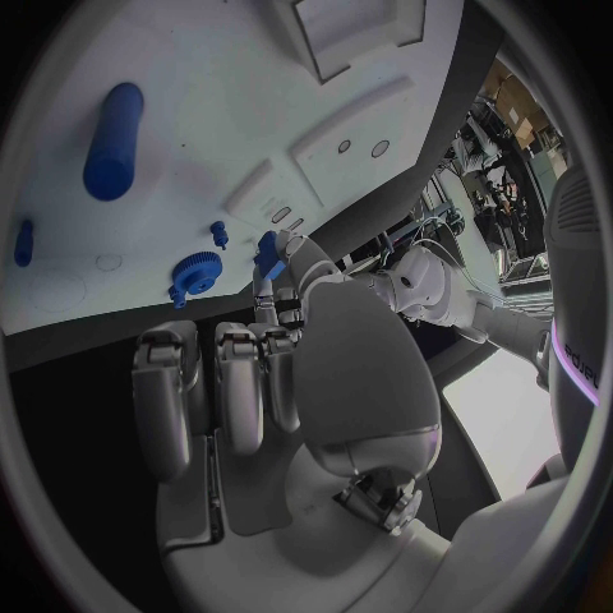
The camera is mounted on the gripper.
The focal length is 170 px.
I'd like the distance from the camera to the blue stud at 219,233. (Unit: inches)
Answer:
Around 5.5 in.
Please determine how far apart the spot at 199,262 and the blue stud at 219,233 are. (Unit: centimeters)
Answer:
About 4.2 cm, straight-line.
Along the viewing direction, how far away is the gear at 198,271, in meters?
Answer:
Its depth is about 0.169 m.
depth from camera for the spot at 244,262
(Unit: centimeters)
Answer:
Its depth is about 24.6 cm.
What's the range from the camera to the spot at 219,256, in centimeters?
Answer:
That's 18.8 cm.
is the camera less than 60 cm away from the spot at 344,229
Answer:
Yes
